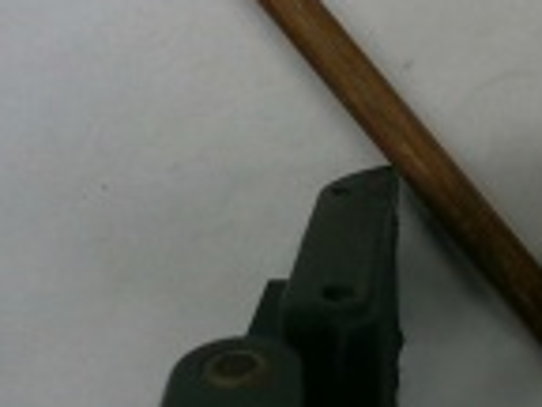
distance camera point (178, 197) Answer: Point (178, 197) sits about 0.111 m away.
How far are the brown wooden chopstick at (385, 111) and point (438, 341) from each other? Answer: Looks like 0.032 m.
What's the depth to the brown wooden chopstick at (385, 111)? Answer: I'd say 0.106 m.
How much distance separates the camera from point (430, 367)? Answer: The depth is 0.111 m.
